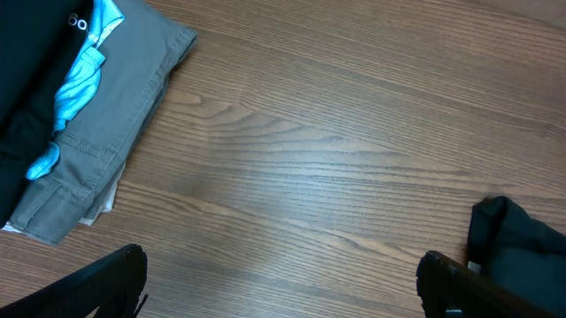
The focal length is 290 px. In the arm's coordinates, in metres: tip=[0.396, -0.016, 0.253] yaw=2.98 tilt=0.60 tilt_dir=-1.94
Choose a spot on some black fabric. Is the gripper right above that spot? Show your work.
Black fabric: pixel (516, 246)
Spot straight below the gripper: (253, 214)
Gap right in the image ≈ 0.323 m
Gap up in the image ≈ -0.038 m
Image right, in the arm's axes = (cos(yaw), sin(yaw)) = (cos(2.98), sin(2.98)) = (-0.987, 0.161)
Image up, in the arm's axes = (-sin(yaw), cos(yaw)) = (-0.161, -0.987)
Move = gap right · image right + gap up · image up = 0.323 · (-0.987, 0.161) + (-0.038) · (-0.161, -0.987) = (-0.313, 0.090) m
Target = tip + move = (0.396, -0.016) + (-0.313, 0.090) = (0.083, 0.074) m
Distance to move = √((-0.313)² + 0.090²) = 0.326 m
Lined up (within 0.02 m)? 0.326 ≥ 0.02, so no
